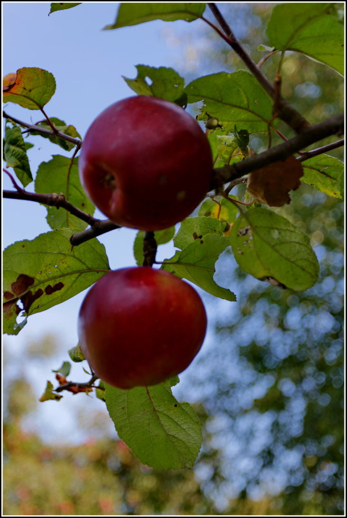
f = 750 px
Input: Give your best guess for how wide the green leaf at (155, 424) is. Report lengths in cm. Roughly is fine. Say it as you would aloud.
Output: six centimetres
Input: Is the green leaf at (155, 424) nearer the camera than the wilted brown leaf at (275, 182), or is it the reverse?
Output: the wilted brown leaf
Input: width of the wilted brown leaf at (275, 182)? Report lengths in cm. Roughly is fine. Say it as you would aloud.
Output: three centimetres
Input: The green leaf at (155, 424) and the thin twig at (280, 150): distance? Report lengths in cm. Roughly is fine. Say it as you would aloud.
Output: twenty centimetres
